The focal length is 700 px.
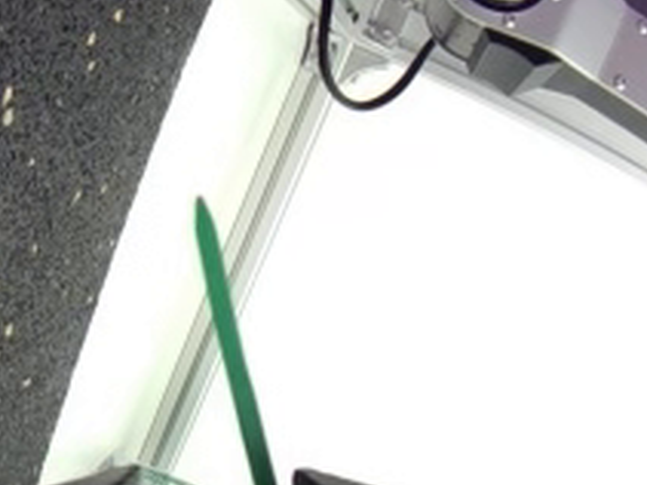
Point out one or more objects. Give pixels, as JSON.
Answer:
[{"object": "tie", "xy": [252, 446]}]

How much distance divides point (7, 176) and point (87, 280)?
124 mm

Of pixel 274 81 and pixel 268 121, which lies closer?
pixel 274 81

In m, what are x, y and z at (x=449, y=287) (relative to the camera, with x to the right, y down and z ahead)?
(0.134, 0.046, 0.736)

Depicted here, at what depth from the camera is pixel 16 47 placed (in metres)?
0.193

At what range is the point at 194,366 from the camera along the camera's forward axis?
2.450 ft

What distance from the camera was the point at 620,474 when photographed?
74.0 centimetres

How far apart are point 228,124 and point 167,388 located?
14.05 inches

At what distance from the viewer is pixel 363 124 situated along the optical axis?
72.1cm

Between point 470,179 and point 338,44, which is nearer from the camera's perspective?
point 338,44

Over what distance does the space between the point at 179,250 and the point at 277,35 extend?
0.190 meters

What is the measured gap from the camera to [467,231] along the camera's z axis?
723 millimetres

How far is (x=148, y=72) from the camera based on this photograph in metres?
0.300

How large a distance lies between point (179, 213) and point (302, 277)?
27.8 cm

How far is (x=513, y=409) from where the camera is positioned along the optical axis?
74.7 cm

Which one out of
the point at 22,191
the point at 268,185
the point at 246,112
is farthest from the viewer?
the point at 268,185

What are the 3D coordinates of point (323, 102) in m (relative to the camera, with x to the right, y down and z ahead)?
(0.002, -0.139, 0.686)

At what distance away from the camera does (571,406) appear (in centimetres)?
73.6
